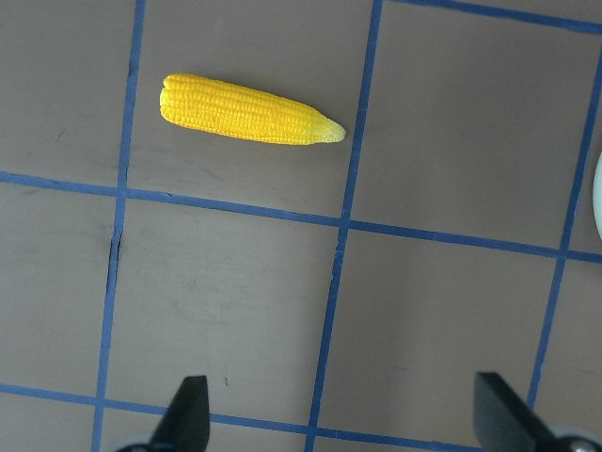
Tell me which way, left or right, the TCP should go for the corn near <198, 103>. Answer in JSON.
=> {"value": "left"}
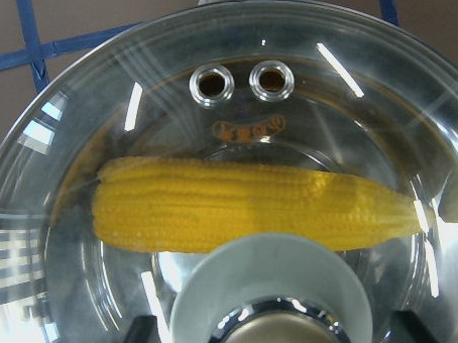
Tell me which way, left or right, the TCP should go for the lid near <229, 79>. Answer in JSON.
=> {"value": "left"}
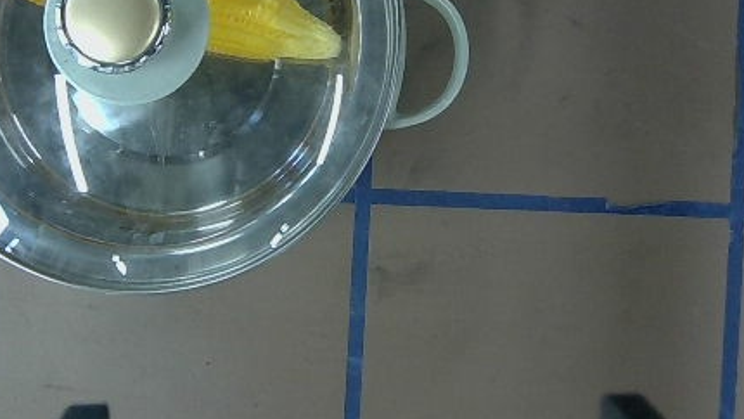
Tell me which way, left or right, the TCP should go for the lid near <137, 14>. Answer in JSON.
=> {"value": "left"}
